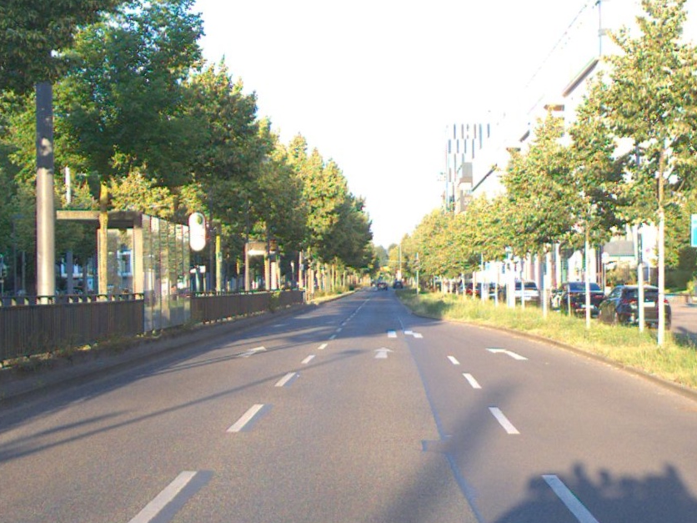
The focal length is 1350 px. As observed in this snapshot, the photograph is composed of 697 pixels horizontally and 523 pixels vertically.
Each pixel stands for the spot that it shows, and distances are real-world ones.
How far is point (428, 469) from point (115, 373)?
1206cm

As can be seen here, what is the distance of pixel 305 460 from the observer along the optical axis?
11.6 metres

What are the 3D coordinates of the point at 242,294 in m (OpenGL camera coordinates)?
(-3.95, -1.14, -49.92)

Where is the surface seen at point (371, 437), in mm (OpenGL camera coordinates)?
(230, -1678, -13449)

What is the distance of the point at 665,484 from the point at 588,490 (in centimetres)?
68

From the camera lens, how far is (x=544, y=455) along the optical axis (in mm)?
12040

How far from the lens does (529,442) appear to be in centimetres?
1299

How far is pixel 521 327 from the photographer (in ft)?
138

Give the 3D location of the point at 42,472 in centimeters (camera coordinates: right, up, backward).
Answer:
(-245, -161, -1082)

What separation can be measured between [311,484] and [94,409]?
6.48 metres

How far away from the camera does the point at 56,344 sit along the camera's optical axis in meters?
21.8

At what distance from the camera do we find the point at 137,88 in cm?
2729

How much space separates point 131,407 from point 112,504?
7210 mm

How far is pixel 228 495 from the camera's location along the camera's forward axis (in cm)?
979

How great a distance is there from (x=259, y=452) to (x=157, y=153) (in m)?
16.3

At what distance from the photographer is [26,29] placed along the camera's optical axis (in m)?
17.6

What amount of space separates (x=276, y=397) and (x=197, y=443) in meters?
4.85

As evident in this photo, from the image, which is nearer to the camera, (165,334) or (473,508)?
(473,508)

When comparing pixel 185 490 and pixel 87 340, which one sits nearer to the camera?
pixel 185 490

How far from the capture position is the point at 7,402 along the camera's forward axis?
16.5 m

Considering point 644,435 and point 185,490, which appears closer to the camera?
point 185,490

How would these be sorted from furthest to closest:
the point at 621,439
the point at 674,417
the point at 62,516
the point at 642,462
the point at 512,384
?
the point at 512,384 → the point at 674,417 → the point at 621,439 → the point at 642,462 → the point at 62,516

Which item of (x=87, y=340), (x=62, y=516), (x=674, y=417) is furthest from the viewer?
(x=87, y=340)
